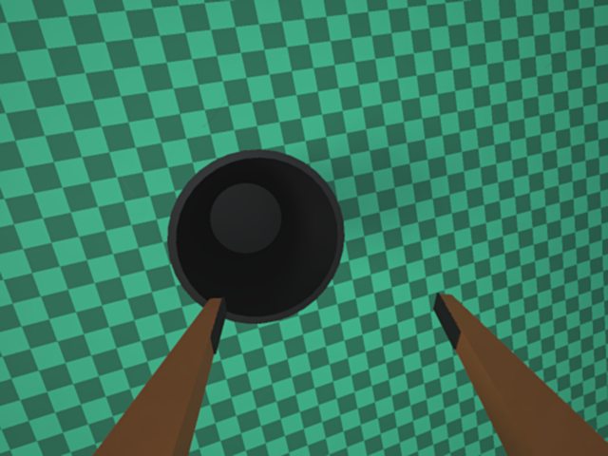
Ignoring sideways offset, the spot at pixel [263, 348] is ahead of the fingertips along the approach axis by 6.5 centimetres.
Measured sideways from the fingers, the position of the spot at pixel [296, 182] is 1.2 centimetres to the left.
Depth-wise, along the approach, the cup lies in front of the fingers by 8.7 centimetres.
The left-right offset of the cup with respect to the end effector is 3.7 centimetres to the left.
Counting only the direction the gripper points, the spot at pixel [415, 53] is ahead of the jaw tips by 15.3 centimetres.
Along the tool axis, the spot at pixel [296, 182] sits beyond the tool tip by 5.1 centimetres.
